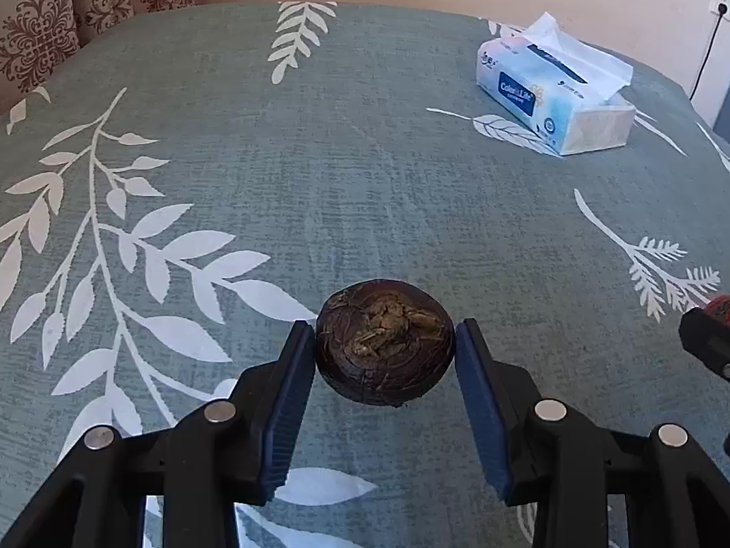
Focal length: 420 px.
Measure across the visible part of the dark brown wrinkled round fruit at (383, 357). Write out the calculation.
Physical size: about 3.8 cm
Edge pixels: (381, 406), (387, 279)
Apparent size = sqrt((387 - 381)^2 + (406 - 279)^2) = 127 px
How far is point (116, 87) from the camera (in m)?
0.309
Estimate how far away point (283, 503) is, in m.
0.123
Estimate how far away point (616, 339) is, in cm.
19.0
